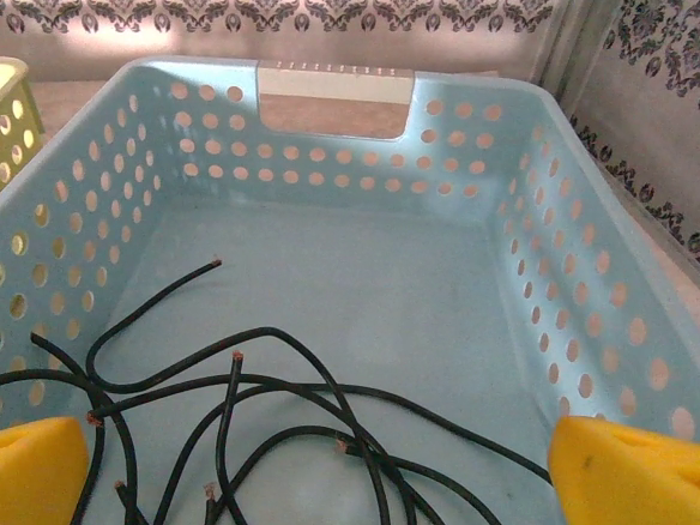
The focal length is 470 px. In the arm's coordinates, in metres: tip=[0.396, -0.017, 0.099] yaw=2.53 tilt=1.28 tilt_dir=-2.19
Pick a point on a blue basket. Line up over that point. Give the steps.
Blue basket: pixel (329, 151)
Going straight down, the gripper lands: below the image
Offset right in the image ≈ 0.009 m
Offset up in the image ≈ 0.192 m
Image right, in the arm's axes = (cos(yaw), sin(yaw)) = (cos(2.53), sin(2.53)) = (-0.819, 0.574)
Image up, in the arm's axes = (-sin(yaw), cos(yaw)) = (-0.574, -0.819)
Move = offset right × image right + offset up × image up = 0.009 × (-0.819, 0.574) + 0.192 × (-0.574, -0.819) = (-0.118, -0.152) m
Target = tip + move = (0.396, -0.017) + (-0.118, -0.152) = (0.278, -0.169) m
Length of the move = √((-0.118)² + (-0.152)²) = 0.192 m
Already lined up (within 0.02 m)? 0.192 ≥ 0.02, so no
